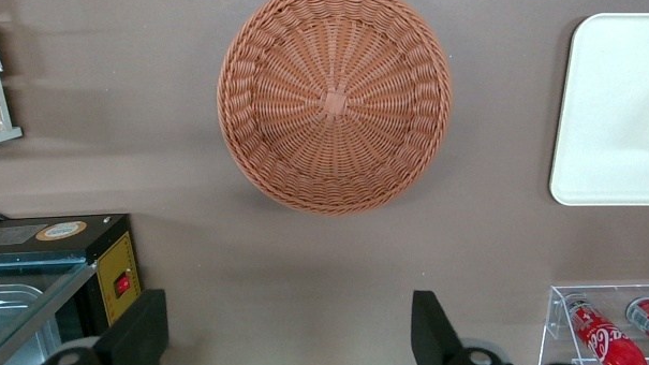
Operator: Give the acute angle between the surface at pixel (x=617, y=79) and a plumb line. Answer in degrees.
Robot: 89
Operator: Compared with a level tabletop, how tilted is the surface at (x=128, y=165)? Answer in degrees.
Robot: 0
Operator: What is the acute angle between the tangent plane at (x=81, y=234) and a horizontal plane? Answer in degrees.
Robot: 90
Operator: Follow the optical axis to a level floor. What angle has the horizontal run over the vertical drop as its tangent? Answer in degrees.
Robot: 18
